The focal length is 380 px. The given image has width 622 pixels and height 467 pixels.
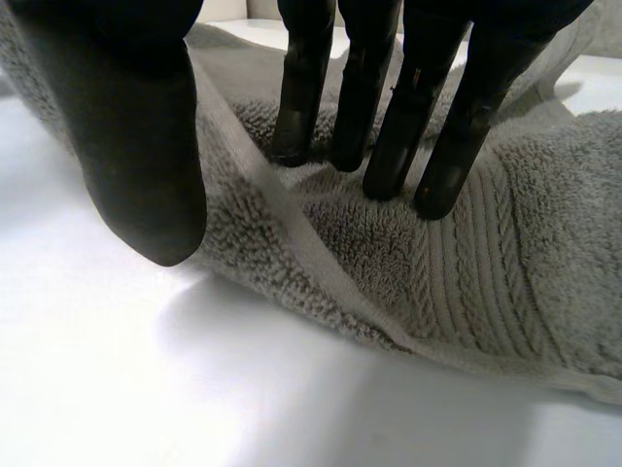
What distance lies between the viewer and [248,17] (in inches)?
35.60

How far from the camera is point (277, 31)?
0.756m
